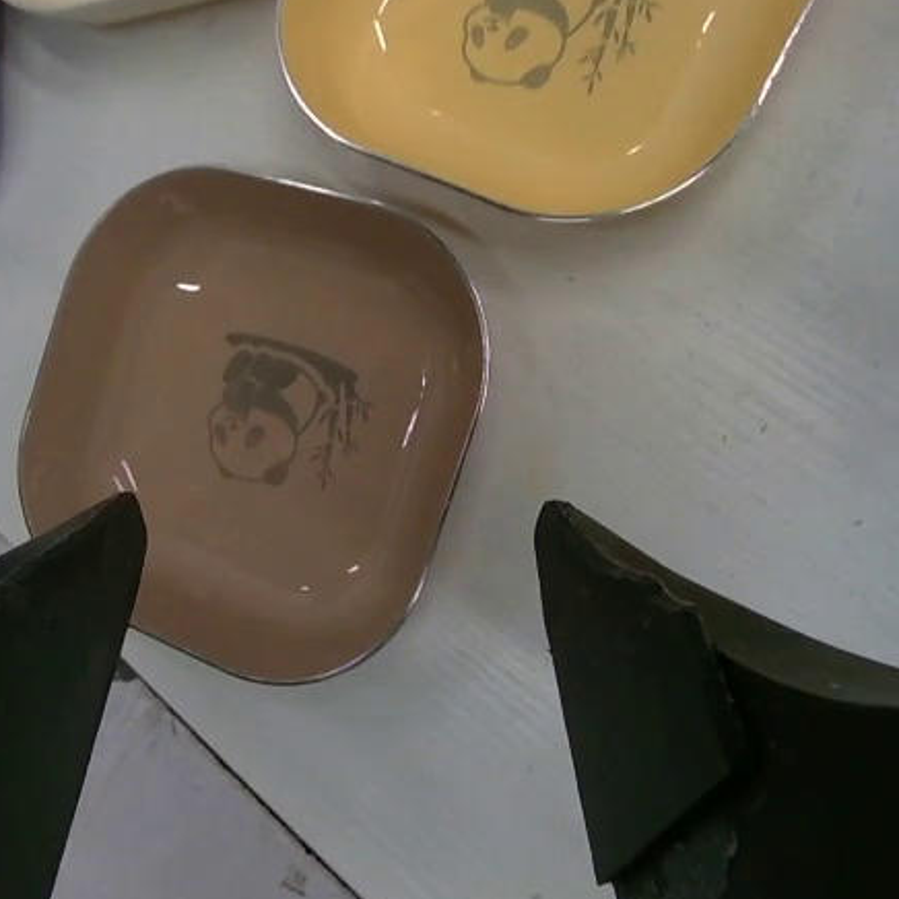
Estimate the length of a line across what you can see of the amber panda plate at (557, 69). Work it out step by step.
True size ≈ 13.4 cm
Edge pixels: (287, 71), (776, 71)
Apparent size = 776 − 287 = 489 px
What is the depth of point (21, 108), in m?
0.316
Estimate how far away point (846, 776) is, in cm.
5.6
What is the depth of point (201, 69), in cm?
29.0
